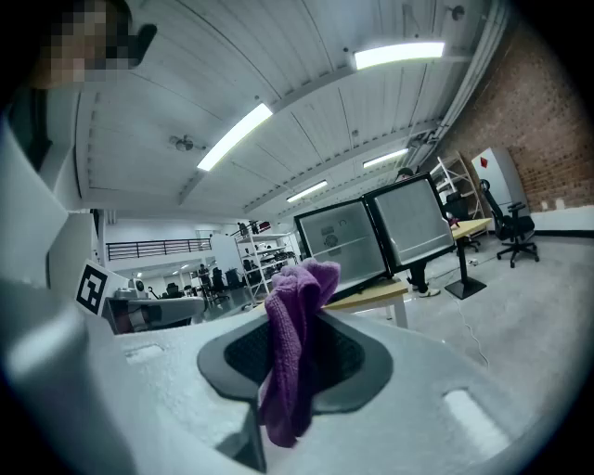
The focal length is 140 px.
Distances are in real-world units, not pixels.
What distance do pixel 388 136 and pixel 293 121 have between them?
2286 millimetres

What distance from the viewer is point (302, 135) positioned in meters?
2.041

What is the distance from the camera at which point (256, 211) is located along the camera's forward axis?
4173 millimetres

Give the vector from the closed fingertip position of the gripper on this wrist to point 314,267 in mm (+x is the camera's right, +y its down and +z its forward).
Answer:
(18, -33, -8)

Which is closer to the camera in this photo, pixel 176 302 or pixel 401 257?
pixel 176 302

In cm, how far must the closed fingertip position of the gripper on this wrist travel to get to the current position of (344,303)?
58.7

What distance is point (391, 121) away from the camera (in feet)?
6.478

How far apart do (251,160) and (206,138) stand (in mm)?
890

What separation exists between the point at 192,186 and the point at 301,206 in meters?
3.199

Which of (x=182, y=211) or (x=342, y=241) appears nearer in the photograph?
(x=342, y=241)

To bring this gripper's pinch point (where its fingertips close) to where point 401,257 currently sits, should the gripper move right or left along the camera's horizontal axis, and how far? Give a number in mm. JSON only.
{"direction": "right", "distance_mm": 513}

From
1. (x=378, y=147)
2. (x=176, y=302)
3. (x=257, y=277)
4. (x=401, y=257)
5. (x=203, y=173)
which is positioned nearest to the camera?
(x=176, y=302)

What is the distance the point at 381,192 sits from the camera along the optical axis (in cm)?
65.6

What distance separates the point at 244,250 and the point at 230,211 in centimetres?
116.0

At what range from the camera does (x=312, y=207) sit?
15.050 ft

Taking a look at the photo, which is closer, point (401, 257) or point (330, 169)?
point (401, 257)

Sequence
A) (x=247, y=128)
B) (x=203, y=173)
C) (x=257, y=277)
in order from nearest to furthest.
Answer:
(x=247, y=128) → (x=203, y=173) → (x=257, y=277)

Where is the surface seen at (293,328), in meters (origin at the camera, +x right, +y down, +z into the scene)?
(-0.003, 0.053, 0.074)

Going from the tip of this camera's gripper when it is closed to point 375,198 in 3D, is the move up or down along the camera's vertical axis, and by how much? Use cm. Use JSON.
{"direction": "up", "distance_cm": 26.5}

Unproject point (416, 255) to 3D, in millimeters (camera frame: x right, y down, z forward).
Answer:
(586, 81, 577)

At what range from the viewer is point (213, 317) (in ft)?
9.083

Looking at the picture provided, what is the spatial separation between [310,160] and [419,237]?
111.61 inches

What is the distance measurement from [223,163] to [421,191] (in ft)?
8.630

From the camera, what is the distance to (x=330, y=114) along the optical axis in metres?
1.705

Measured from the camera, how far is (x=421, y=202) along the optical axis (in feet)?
1.920

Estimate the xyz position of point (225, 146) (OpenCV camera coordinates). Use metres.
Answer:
(-0.861, -1.108, 1.377)

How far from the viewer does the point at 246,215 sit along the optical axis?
396.9 centimetres
